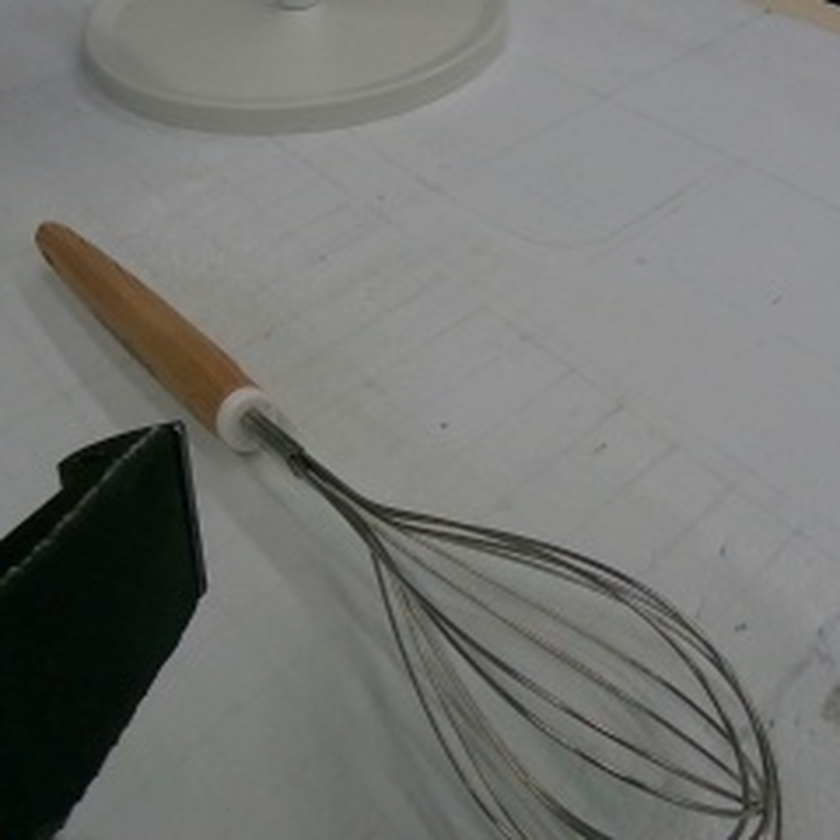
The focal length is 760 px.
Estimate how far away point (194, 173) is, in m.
0.301
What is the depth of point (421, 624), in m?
0.178
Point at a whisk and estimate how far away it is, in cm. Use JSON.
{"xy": [586, 701], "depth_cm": 16.6}
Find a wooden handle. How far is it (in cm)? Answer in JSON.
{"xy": [173, 348], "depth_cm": 20.8}
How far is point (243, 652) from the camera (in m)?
0.175
